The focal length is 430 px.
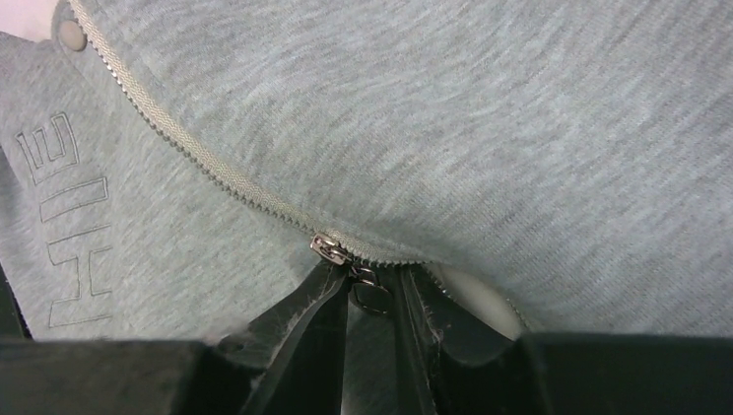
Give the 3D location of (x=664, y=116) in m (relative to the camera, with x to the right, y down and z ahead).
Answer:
(0.073, -0.022, 0.101)

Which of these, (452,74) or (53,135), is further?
(53,135)

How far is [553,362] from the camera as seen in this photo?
0.032 metres

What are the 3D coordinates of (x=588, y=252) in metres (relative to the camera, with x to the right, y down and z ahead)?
(0.053, 0.011, 0.099)

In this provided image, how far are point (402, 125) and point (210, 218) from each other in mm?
110

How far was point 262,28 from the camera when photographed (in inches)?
4.62

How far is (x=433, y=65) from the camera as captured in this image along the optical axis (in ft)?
0.370

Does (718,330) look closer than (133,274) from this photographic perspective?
Yes

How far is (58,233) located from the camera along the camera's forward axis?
27.7 centimetres

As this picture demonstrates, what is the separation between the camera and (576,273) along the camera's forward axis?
101mm

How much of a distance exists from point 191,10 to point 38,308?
26.8 cm

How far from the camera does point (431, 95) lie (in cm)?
11.0

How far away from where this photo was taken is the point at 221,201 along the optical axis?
0.596ft

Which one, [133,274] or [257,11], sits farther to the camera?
[133,274]

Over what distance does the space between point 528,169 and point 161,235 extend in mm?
161

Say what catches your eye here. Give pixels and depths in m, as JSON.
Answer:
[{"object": "zipper tape", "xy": [202, 157], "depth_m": 0.118}, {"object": "slider", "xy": [329, 247], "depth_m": 0.133}]

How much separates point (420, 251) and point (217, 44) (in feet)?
0.254

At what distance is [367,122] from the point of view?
0.354ft
